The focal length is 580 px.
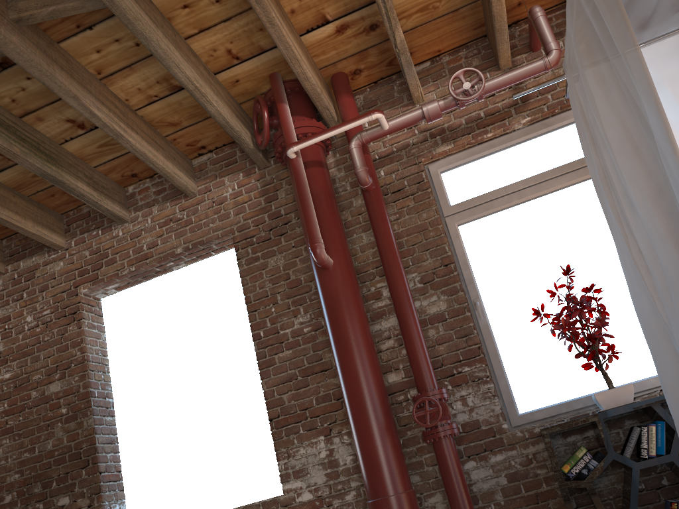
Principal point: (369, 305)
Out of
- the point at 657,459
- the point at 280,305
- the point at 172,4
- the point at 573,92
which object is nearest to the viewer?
the point at 573,92

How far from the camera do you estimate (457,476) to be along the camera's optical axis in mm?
3089

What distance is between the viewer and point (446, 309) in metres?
3.56

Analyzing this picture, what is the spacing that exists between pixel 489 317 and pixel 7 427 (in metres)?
3.55

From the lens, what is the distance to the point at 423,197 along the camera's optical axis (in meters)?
3.76

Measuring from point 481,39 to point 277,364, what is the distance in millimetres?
2544

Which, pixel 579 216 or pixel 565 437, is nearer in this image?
pixel 565 437

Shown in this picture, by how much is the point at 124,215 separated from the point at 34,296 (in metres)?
0.97

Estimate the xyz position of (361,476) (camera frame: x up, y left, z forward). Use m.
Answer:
(-1.02, 0.04, 3.47)

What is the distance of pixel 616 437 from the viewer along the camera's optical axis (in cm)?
313

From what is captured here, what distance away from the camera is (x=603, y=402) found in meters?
2.95

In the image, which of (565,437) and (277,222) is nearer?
(565,437)

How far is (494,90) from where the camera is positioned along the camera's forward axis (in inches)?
134

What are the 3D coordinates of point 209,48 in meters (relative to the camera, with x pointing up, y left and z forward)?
(1.51, 0.94, 3.45)

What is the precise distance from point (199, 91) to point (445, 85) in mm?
1595

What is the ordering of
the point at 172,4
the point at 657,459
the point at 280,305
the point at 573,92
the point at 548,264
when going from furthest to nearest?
the point at 280,305 → the point at 548,264 → the point at 172,4 → the point at 657,459 → the point at 573,92

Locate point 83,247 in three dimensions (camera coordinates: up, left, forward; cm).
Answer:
(44, 217, 446)

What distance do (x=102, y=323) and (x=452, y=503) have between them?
3.02 meters

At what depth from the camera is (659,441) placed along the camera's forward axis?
2.82 meters

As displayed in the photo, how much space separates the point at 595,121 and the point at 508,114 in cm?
189

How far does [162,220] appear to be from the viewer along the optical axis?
14.2 feet

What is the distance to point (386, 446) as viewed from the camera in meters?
3.18

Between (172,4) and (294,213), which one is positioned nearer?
(172,4)
